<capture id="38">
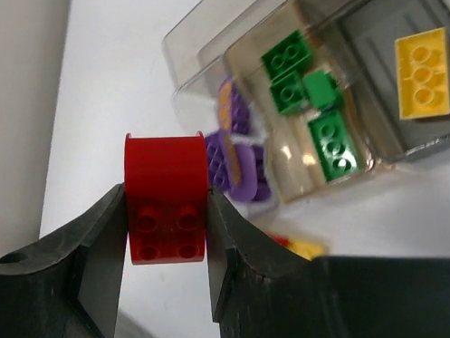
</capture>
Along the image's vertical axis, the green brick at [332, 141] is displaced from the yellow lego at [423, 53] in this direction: down.
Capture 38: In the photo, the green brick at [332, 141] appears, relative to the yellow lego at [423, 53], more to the left.
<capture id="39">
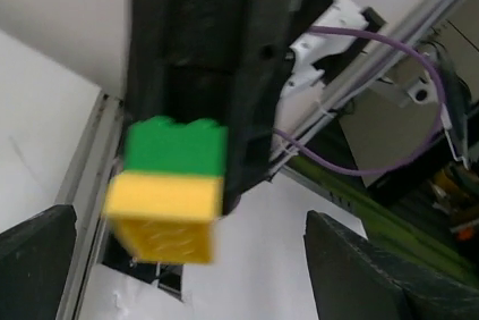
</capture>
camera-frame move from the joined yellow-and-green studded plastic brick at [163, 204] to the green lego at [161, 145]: 2 mm to the left, 19 mm up and 16 mm forward
